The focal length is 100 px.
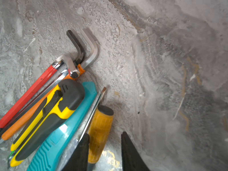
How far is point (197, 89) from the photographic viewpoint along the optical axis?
4.28 inches

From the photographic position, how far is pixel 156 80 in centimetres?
11.3

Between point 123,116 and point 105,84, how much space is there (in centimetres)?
4.2

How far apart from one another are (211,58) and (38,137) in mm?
201

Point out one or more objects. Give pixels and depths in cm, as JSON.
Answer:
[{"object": "yellow knife", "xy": [55, 112], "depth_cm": 9.5}, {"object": "teal knife", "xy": [64, 133], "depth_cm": 11.0}, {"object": "orange screwdriver", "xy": [100, 126], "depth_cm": 9.6}, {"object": "thin screwdriver", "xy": [100, 97], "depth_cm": 11.9}]

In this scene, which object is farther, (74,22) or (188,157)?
(74,22)

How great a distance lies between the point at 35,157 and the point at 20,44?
0.16 meters

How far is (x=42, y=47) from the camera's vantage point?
0.14 metres

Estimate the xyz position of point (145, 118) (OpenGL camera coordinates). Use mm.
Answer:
(34, -35, -113)

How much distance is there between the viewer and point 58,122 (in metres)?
0.10

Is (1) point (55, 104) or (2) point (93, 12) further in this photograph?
(2) point (93, 12)

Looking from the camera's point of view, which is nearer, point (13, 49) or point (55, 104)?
point (55, 104)

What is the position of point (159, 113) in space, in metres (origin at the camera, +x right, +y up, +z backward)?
(0.048, -0.029, -0.111)

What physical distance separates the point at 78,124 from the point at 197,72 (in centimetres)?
14.2

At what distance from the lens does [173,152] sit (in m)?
0.11

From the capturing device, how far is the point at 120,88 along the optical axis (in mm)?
118

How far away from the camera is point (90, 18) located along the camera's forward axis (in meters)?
0.13

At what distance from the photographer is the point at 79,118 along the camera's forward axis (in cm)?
11.2
